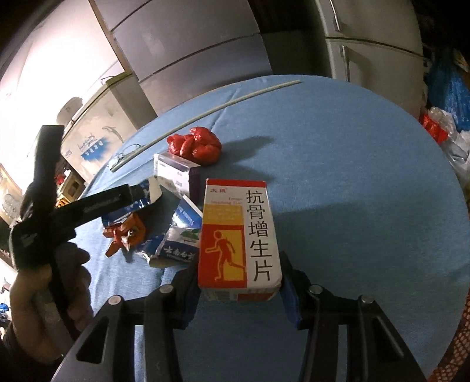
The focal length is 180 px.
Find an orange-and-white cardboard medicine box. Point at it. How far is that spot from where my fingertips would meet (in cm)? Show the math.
Where the fingertips would meet: at (239, 256), depth ~ 12.9 cm
Orange-and-white cardboard medicine box: at (238, 252), depth ~ 10.1 cm
Forward = object depth - fingertip depth = 10.1 - 12.9 = -2.8 cm
Right of the fingertips ~ 0.0 cm
Down from the fingertips ~ -1.0 cm
Distance = sqrt(forward**2 + right**2 + down**2) = sqrt((-2.8)**2 + 0.0**2 + (-1.0)**2) = 3.0 cm
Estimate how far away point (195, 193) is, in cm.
20.5
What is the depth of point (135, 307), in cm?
6.7
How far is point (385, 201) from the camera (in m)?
0.14
